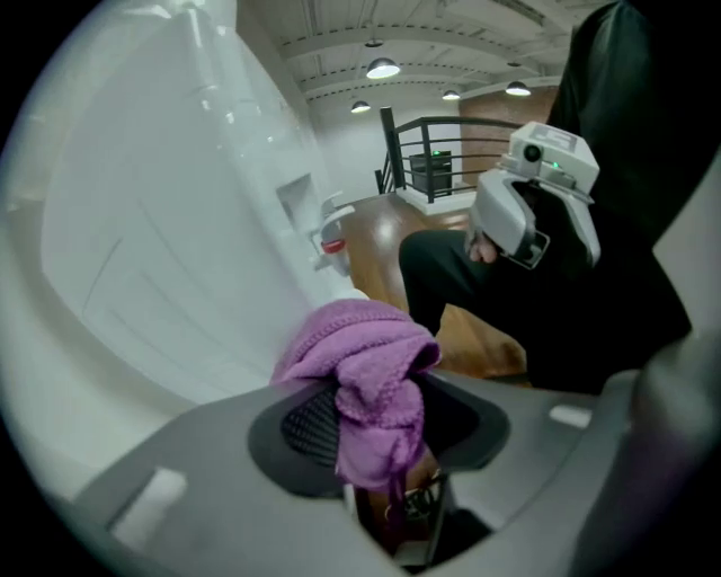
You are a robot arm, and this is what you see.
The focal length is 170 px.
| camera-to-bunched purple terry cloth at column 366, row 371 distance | 85 mm. |
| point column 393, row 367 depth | 85 mm. |
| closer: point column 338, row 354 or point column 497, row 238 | Point column 338, row 354. |
